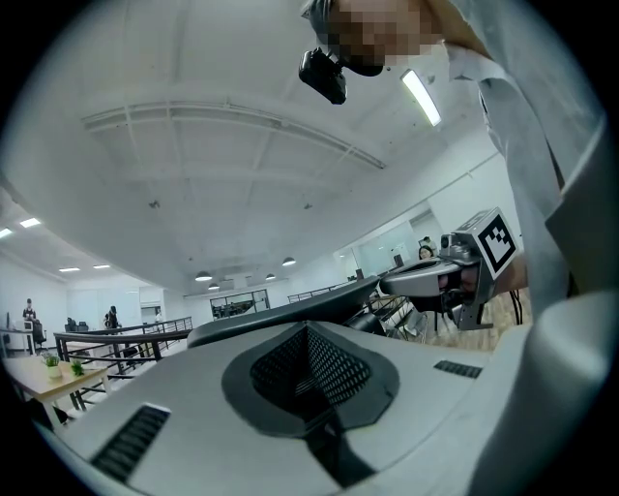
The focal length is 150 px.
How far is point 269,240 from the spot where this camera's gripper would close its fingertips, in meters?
5.39

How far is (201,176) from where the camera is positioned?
2202 mm

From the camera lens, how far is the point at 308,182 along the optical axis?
3291 mm

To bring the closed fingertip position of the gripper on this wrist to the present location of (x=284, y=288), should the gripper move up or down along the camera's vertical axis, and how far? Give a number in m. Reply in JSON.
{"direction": "down", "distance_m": 1.654}

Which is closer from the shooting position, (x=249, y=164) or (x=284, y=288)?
(x=249, y=164)

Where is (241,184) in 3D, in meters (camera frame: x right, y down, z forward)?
(-1.412, -1.317, 2.736)

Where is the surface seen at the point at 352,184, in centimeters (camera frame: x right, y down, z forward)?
(120.6, -176.2, 378.4)

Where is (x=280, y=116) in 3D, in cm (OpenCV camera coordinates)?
(-38.2, -177.4, 156.2)

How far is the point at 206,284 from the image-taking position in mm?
5845

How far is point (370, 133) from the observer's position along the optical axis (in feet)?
7.09

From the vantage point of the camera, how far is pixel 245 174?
256.5cm

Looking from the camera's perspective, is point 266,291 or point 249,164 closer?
point 249,164

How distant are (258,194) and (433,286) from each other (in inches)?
139.24

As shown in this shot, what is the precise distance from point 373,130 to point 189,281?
8.00 metres

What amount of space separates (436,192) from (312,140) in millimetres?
2682

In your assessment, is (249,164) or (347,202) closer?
(249,164)

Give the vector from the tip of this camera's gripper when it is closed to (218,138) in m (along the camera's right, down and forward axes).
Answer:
(-1.411, -1.746, 1.604)

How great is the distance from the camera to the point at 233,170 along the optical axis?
2.39m

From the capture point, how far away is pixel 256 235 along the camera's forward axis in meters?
4.74

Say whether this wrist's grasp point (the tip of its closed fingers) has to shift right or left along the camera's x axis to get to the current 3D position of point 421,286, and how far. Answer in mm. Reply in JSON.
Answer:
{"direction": "right", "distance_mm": 117}

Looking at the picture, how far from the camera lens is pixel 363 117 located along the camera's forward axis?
184.7 cm

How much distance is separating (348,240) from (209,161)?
3830mm

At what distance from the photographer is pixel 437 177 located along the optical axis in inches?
88.53

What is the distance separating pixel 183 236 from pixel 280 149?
11.761ft

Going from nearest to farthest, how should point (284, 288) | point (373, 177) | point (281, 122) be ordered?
1. point (281, 122)
2. point (373, 177)
3. point (284, 288)

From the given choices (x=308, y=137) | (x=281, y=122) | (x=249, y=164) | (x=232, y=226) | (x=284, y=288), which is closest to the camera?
(x=281, y=122)

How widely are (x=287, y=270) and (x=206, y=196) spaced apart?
4.56m
